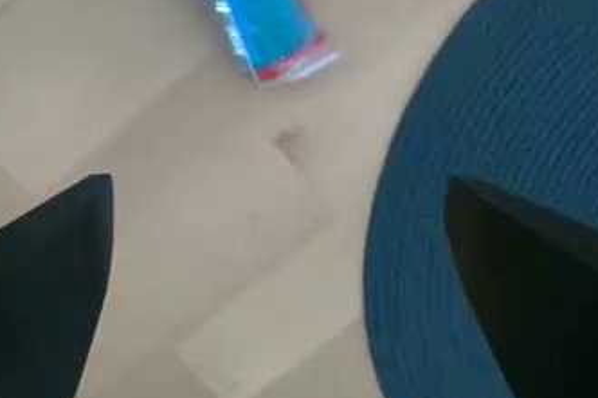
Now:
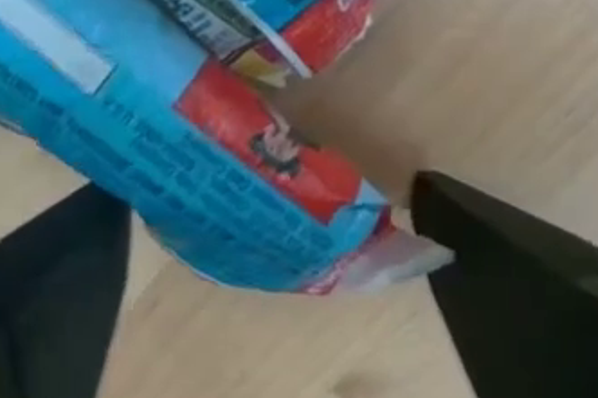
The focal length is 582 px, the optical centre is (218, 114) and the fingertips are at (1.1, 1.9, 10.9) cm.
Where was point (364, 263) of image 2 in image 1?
[302, 61]
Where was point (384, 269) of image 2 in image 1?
[309, 64]
